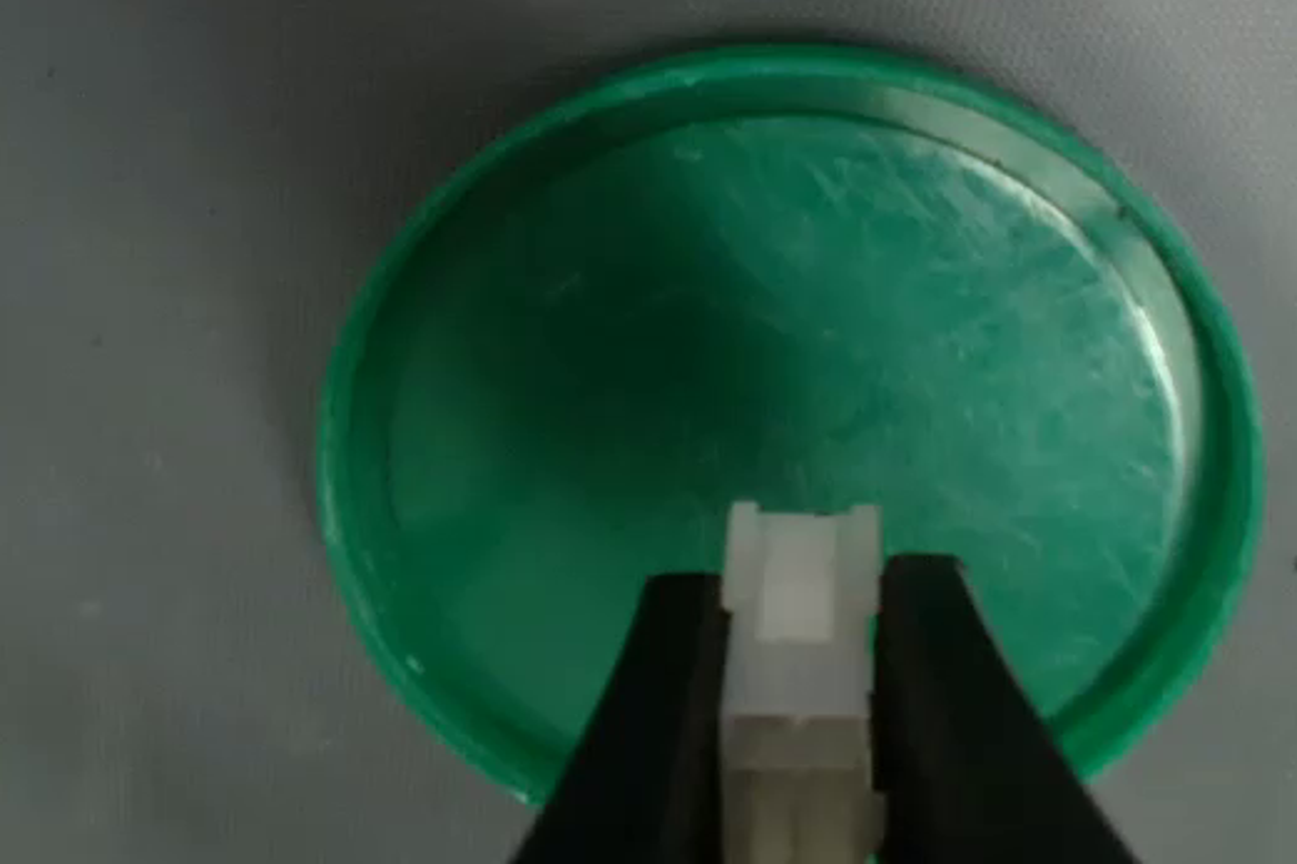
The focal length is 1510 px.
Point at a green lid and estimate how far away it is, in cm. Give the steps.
Pixel: (947, 339)
Opposite edges: (320, 439), (1253, 396)
Span in the image = √((1253 - 320)² + (439 - 396)²) = 934 px
Real span ≈ 8.6 cm
Depth = focal length · real span / span in the image = 1510 · 8.6 / 934 = 13.9 cm
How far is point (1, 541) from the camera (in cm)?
15.1
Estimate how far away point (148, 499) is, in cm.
15.1
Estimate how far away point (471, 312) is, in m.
0.14
